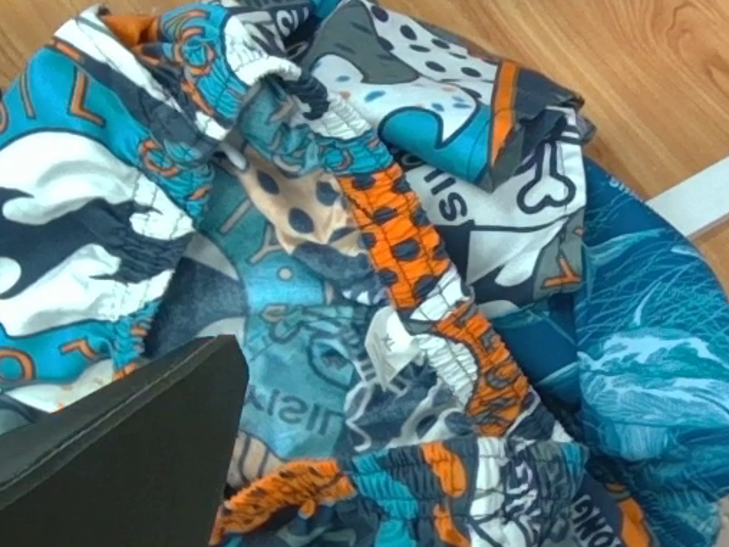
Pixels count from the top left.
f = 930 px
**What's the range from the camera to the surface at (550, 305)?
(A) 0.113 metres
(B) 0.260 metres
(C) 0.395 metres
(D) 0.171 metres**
C

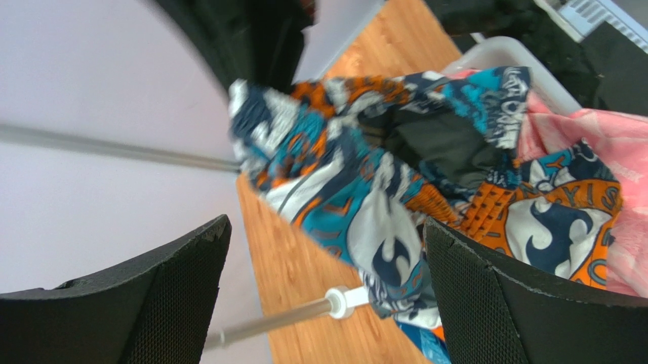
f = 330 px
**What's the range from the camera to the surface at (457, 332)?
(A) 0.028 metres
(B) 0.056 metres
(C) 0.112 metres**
C

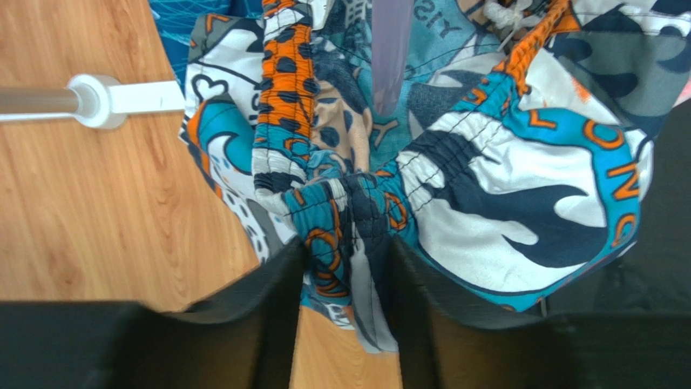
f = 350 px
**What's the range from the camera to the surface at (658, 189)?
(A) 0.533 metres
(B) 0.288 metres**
B

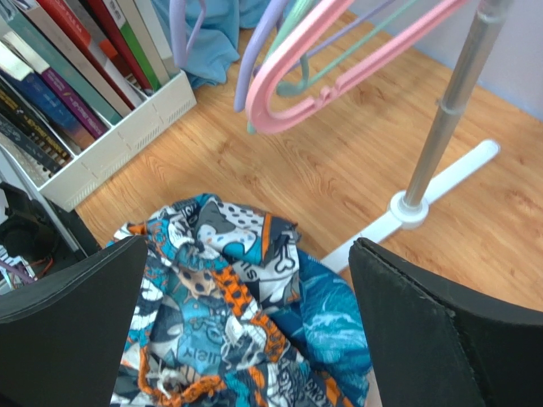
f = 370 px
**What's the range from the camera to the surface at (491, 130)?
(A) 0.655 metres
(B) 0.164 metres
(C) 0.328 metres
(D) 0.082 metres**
A

